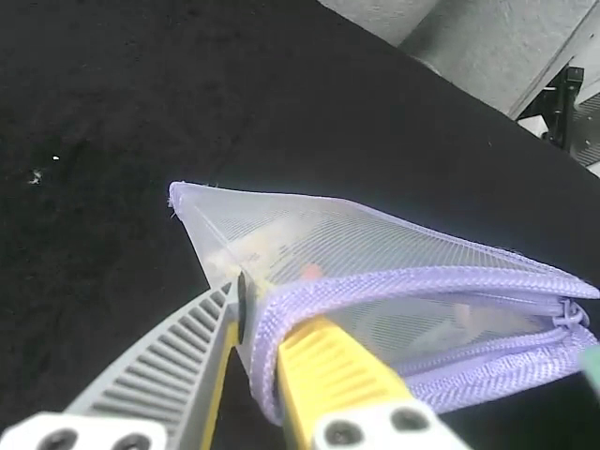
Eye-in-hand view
* **pixel (24, 113) depth (from camera) (centimetres):** 28.1
* **depth at pixel (267, 149) (centimetres):** 32.3
* **estimated depth of pixel (500, 319) (centimetres):** 14.9
* **further back: pixel (307, 140) or pixel (513, 314):** pixel (307, 140)
* **distance pixel (157, 419) to pixel (500, 319) (centimetres):** 12.1
* **more distant: pixel (187, 346) or pixel (157, 419):** pixel (187, 346)
* **pixel (267, 149) → pixel (513, 314) length (centimetres):** 21.6
